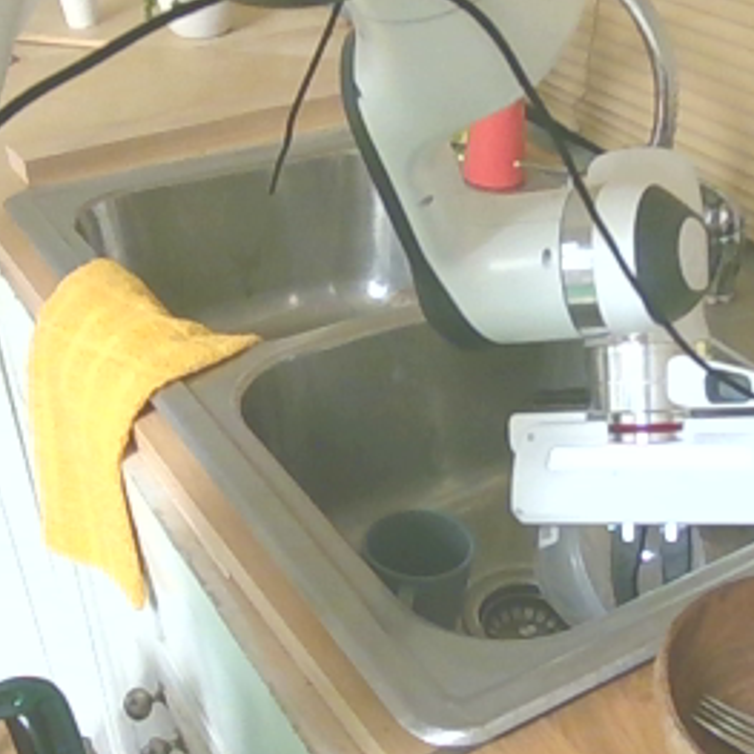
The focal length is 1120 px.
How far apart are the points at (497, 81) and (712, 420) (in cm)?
31.6
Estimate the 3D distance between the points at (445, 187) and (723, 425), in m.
0.246
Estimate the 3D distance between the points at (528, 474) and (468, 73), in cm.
35.5
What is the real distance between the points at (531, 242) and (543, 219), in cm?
1.6
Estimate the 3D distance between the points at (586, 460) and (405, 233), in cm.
22.4
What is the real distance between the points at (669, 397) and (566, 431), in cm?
8.2
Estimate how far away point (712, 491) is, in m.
0.754
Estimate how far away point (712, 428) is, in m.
0.743
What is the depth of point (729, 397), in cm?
73.1
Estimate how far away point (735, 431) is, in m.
0.741
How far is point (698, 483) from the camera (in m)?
0.758
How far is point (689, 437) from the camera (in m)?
0.756
